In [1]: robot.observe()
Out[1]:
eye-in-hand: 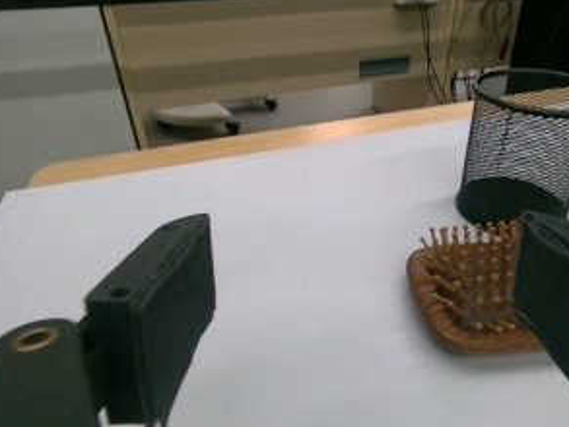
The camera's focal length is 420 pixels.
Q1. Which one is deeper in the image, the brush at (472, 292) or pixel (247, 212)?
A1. Pixel (247, 212) is further.

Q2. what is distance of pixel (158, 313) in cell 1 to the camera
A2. Pixel (158, 313) in cell 1 sits about 7.3 centimeters away.

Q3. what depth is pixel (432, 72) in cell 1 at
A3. Somewhere near 158.9 centimeters.

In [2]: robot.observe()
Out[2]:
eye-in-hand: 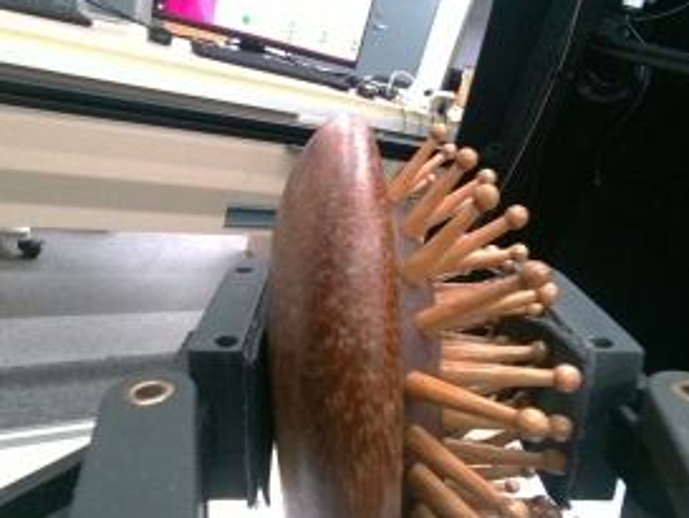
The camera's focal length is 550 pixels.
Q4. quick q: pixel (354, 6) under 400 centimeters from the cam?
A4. Yes.

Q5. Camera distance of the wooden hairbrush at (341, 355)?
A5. That's 6.9 centimeters.

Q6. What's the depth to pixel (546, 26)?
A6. Around 124.0 centimeters.

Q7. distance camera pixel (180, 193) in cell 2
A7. Approximately 133.7 centimeters.

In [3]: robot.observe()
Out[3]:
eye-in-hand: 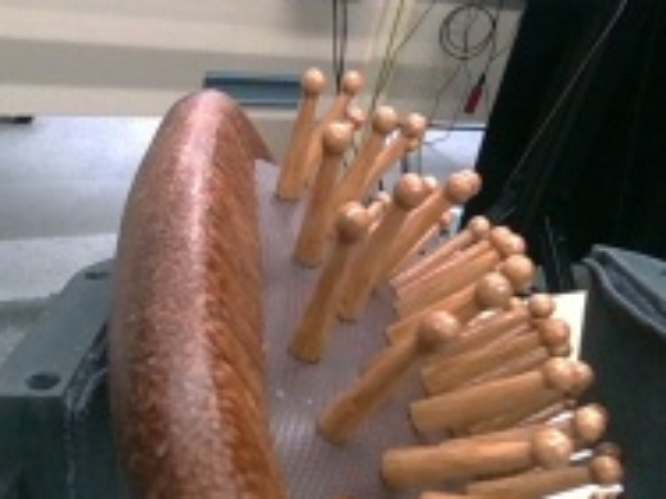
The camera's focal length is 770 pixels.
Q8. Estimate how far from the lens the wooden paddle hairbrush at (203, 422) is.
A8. 5.9 centimeters, roughly.

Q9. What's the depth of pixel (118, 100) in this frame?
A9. It's about 133.1 centimeters away.

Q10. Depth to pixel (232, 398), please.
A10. Roughly 6.2 centimeters from the viewpoint.

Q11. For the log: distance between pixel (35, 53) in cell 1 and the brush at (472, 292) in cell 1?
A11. Somewhere around 135.5 centimeters.

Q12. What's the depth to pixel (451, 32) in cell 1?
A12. Looks like 151.9 centimeters.

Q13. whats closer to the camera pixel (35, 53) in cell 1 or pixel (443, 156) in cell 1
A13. Pixel (443, 156) in cell 1 is nearer the lens.

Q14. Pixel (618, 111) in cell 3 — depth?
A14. It's about 138.7 centimeters away.

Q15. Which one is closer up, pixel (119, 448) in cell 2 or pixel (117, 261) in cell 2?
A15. It's pixel (119, 448) in cell 2.

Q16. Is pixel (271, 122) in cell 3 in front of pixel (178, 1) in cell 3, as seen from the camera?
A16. No.

